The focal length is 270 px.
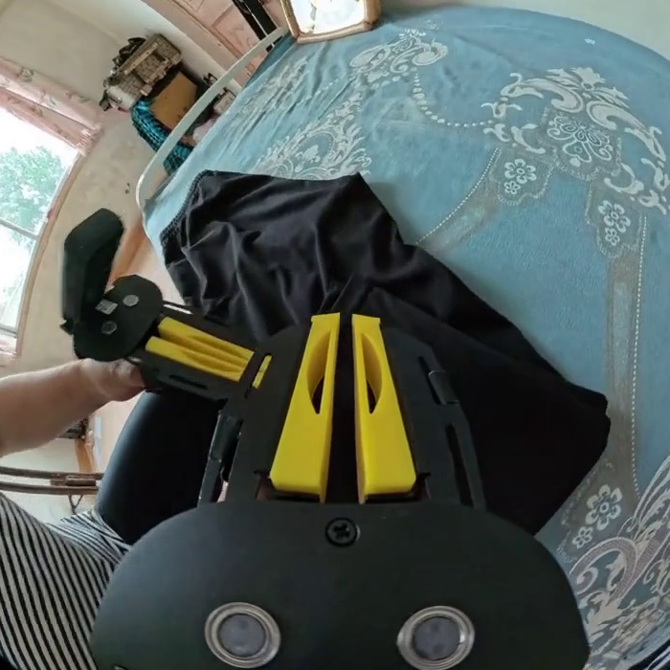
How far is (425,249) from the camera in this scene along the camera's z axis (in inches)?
10.82

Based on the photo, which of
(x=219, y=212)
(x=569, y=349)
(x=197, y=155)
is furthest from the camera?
(x=197, y=155)

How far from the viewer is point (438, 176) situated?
28.3 centimetres

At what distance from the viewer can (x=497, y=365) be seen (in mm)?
202

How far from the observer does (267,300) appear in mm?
352

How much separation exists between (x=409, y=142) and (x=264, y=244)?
0.260 metres

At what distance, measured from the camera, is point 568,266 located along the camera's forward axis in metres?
0.193

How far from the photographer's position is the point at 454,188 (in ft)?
0.887

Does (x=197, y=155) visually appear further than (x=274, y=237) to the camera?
Yes

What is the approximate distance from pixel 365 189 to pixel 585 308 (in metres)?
0.283

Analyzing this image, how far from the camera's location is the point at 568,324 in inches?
7.36

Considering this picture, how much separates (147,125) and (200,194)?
2.252 m

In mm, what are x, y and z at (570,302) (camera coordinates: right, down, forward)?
(217, -28, 188)

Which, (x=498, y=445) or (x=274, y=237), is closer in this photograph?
(x=498, y=445)

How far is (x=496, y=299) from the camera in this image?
0.227m

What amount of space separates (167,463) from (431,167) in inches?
21.95

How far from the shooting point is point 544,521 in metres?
0.157

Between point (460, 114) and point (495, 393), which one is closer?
point (495, 393)

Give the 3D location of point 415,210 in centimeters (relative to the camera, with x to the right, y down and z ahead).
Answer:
(9.6, -14.8, 29.1)

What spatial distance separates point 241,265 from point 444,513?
0.400 m

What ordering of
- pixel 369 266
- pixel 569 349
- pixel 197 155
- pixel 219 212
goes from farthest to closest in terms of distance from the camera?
1. pixel 197 155
2. pixel 219 212
3. pixel 369 266
4. pixel 569 349

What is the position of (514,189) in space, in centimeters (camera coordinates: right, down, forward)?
(19.9, -16.2, 23.2)

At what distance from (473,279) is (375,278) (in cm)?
9.9
